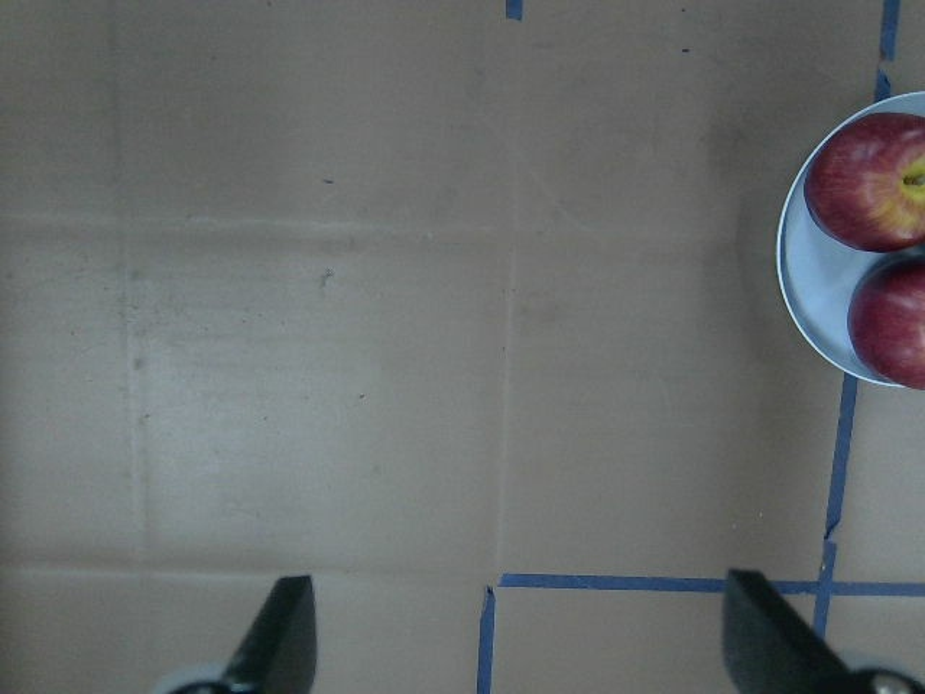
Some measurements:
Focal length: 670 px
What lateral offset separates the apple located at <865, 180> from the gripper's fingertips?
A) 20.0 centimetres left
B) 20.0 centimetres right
B) 20.0 centimetres right
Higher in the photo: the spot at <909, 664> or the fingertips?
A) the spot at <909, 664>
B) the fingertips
B) the fingertips
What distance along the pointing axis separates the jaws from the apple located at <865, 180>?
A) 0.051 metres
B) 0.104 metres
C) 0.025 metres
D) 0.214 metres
D) 0.214 metres
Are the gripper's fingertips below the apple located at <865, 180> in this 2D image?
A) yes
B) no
A) yes
